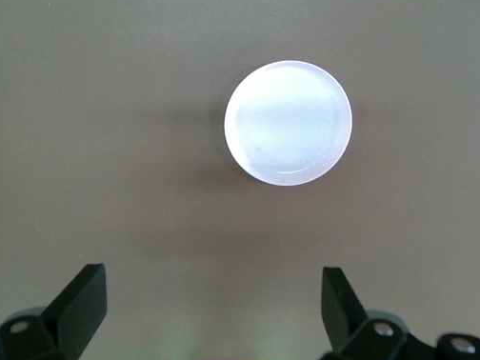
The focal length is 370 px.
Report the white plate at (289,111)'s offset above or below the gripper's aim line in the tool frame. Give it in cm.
6 centimetres up
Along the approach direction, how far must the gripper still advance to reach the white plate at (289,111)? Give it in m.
around 0.39 metres
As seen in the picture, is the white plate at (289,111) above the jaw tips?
yes
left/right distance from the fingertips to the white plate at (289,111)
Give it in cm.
8 centimetres to the right
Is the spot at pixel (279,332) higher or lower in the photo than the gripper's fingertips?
lower
